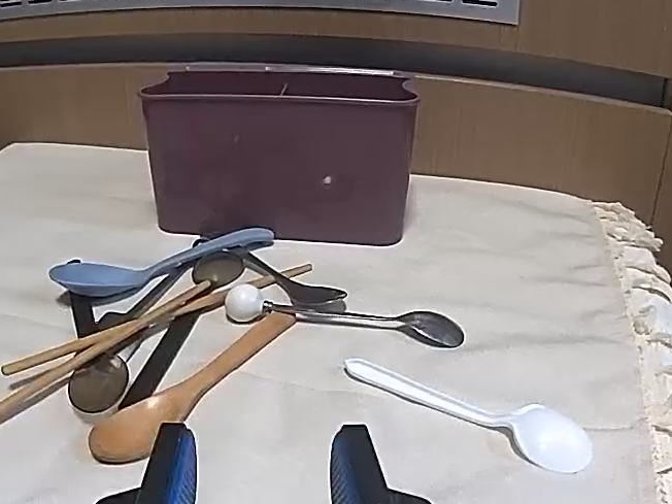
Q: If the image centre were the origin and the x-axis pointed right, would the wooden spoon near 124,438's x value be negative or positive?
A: negative
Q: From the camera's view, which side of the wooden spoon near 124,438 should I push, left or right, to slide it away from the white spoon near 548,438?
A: right
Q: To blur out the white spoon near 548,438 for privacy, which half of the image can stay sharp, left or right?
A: left
